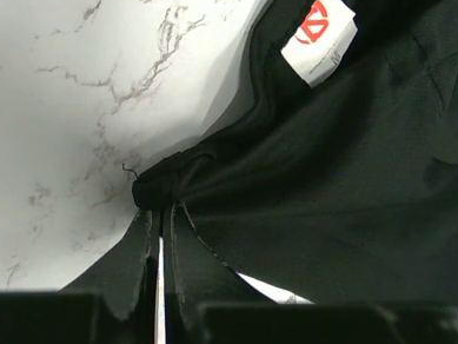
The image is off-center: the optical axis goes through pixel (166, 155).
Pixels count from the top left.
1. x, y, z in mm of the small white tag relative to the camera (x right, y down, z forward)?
(53, -37, 163)
